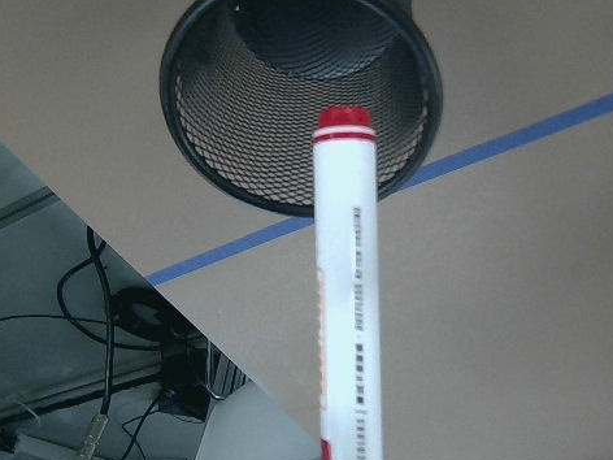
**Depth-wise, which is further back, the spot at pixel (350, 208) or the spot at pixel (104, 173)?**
spot at pixel (104, 173)

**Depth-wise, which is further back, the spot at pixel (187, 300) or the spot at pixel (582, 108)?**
spot at pixel (187, 300)

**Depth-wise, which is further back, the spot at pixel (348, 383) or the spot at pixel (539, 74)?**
spot at pixel (539, 74)

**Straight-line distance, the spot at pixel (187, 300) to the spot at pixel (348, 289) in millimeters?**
329

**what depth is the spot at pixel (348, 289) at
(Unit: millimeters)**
132

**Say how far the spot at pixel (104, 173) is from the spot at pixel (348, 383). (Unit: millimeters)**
281

